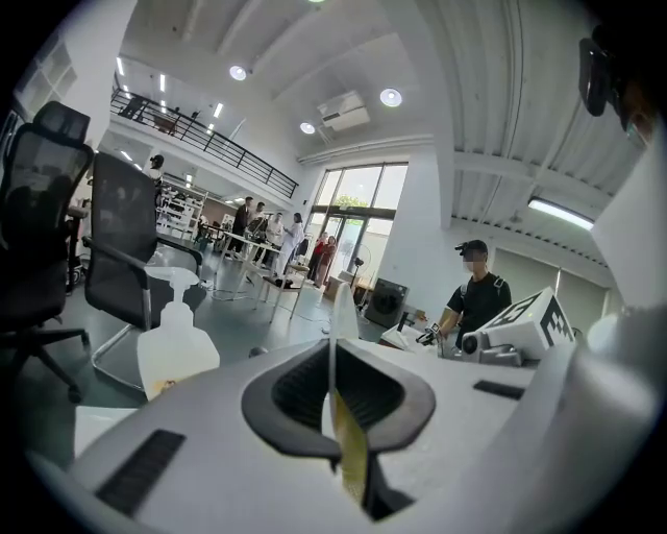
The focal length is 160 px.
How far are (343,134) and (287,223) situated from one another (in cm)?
410.9

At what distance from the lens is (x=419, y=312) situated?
280.8 cm

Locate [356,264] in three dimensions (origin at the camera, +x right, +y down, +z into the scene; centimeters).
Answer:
(59.3, 1.0, 357.4)

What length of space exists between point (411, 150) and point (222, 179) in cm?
602.1

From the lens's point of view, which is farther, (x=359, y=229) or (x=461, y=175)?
(x=359, y=229)

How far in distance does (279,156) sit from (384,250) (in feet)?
17.699

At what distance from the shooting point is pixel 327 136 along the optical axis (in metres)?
4.847

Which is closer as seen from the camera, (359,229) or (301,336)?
(301,336)

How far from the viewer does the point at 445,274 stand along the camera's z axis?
2877 millimetres

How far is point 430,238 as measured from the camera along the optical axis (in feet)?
10.427

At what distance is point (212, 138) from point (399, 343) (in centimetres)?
662.9

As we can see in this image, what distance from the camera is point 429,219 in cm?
324.3

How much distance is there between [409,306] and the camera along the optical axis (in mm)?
3103

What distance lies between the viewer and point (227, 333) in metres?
1.118

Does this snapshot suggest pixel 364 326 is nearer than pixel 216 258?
Yes

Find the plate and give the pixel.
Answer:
(341, 312)

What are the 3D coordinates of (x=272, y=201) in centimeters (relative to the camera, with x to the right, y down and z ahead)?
(-228.2, -242.8, 570.5)

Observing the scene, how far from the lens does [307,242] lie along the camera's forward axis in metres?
5.648
